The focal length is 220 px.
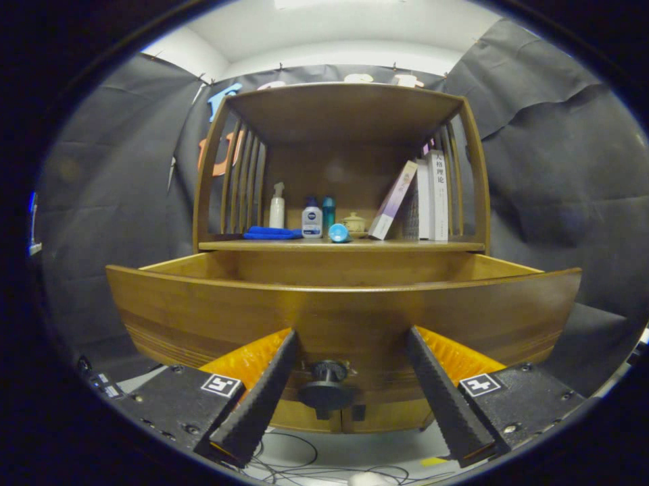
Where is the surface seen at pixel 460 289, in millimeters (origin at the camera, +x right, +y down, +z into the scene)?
(91, 36, 124)

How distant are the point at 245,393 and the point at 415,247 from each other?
0.320m

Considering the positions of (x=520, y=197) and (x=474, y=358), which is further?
(x=520, y=197)

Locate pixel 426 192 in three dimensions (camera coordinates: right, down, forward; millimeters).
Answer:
(254, -150, 496)

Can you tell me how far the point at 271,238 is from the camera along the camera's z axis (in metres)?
0.542

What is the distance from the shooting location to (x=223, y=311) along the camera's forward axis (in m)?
0.142

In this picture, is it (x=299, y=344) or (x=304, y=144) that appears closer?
(x=299, y=344)

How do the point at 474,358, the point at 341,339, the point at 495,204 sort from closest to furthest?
the point at 474,358 → the point at 341,339 → the point at 495,204

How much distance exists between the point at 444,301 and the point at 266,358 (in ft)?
0.395

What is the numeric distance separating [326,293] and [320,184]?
0.601 metres

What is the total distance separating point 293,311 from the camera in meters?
0.137

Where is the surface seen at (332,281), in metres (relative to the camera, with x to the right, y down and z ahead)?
(0.015, 0.083, 0.400)

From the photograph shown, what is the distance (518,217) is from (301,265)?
868 mm

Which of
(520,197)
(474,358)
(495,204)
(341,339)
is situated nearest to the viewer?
(474,358)

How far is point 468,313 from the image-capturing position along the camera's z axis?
4.90 inches

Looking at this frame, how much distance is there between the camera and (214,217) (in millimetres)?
1002

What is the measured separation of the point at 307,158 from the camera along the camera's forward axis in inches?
26.56

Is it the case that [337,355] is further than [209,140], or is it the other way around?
[209,140]

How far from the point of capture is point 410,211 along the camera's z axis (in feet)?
1.889

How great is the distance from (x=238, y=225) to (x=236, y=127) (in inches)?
11.71

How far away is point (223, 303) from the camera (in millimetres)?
141

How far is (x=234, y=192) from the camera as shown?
1.634 ft

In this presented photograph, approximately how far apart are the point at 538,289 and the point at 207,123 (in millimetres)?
1607
